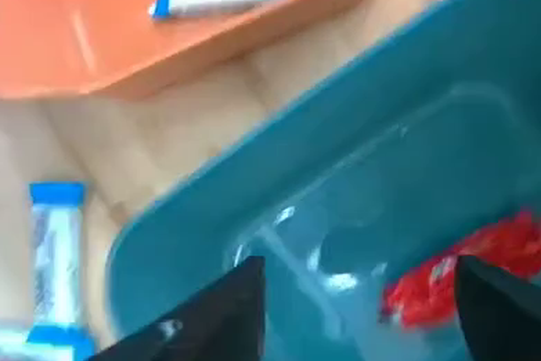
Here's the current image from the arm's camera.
If the photo were mistakenly rotated 180 degrees and then flipped top-to-bottom, which side of centre would the red candy at (x=512, y=242) be on, right or left? Left
Moving the red candy at (x=512, y=242) the least distance sideways to touch a side border, which border, left or right, would it touch? Right
